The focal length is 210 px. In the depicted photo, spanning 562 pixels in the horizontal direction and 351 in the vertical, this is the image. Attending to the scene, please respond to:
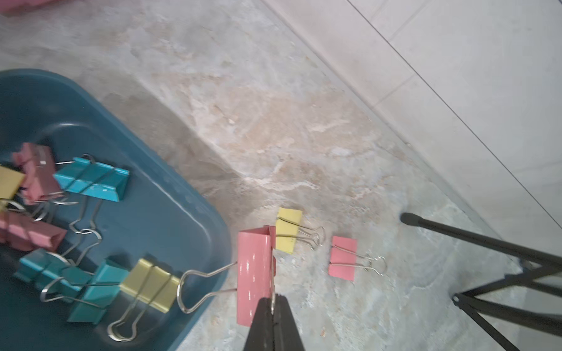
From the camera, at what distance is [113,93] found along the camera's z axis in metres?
0.25

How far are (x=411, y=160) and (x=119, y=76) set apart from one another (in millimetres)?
459

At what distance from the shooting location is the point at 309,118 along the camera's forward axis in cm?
33.6

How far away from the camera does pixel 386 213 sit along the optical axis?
1.133 feet

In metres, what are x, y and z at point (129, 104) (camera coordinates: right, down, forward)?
(-0.187, -0.081, 0.255)

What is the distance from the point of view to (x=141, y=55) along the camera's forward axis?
27.2 centimetres

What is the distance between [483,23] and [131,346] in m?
0.50

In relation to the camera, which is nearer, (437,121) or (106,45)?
(106,45)

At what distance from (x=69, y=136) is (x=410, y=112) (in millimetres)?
480

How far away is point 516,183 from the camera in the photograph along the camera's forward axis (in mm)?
357

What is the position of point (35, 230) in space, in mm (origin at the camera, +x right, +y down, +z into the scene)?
(-233, 48, 187)

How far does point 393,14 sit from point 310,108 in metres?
0.15

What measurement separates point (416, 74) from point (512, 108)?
0.12 m

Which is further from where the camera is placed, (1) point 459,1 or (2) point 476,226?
(2) point 476,226

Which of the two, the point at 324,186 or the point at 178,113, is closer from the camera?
the point at 178,113

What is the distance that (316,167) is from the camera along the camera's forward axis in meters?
0.32

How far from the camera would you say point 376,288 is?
0.31 m

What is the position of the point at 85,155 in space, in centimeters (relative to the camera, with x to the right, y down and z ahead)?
(-21.7, -2.0, 22.6)

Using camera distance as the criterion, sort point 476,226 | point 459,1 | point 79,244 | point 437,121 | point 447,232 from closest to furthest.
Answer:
point 79,244
point 459,1
point 447,232
point 437,121
point 476,226

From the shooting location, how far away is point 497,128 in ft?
1.04

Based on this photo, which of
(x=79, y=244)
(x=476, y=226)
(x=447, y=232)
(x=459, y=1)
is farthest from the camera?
(x=476, y=226)

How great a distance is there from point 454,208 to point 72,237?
1.862ft

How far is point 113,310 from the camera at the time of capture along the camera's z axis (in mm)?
207
